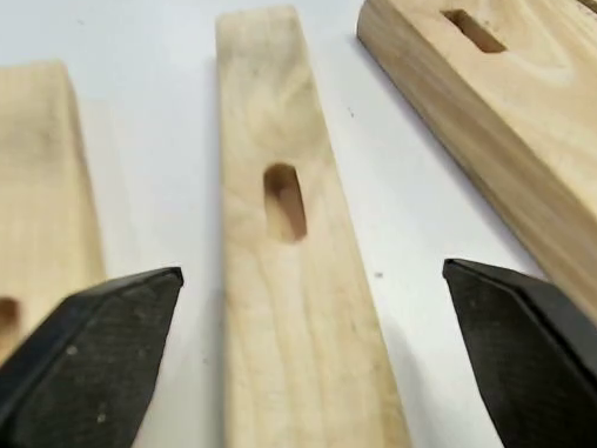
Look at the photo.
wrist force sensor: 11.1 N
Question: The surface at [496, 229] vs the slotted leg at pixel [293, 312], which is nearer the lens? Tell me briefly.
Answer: The slotted leg at pixel [293, 312] sits closer.

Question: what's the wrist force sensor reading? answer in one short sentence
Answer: the wrist force sensor reads 11.1 N.

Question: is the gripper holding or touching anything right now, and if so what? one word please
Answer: nothing

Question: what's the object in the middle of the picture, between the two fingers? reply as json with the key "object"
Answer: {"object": "wooden piece with a slot in it"}

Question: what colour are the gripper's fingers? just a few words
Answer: black or dark grey

